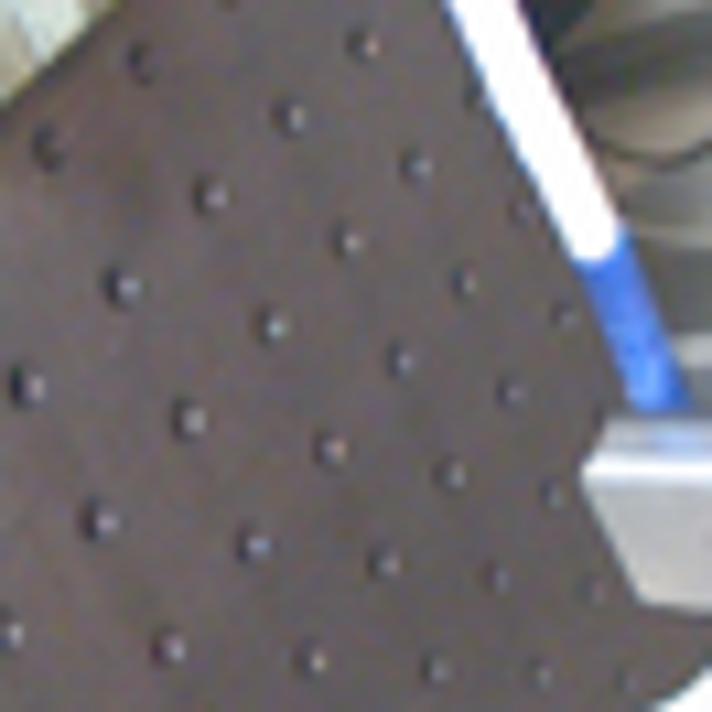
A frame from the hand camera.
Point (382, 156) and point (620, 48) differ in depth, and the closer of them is point (382, 156).
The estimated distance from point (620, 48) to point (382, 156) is 88.7 centimeters.
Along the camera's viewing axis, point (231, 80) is 23.7 centimeters out.
